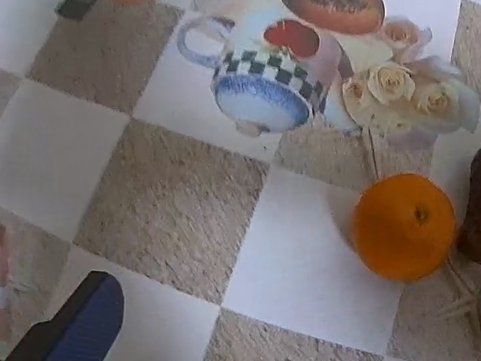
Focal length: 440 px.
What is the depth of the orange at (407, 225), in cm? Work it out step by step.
Actual size ≈ 3.8 cm
Opposite edges: (358, 255), (450, 200)
Size in the image = √((450 − 358)² + (255 − 200)²) = 107 px
Depth = focal length × actual size ÷ size in the image = 440 × 3.8 ÷ 107 = 15.6 cm
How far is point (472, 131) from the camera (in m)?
0.20
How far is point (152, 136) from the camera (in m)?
0.18
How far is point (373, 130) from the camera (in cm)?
19.1
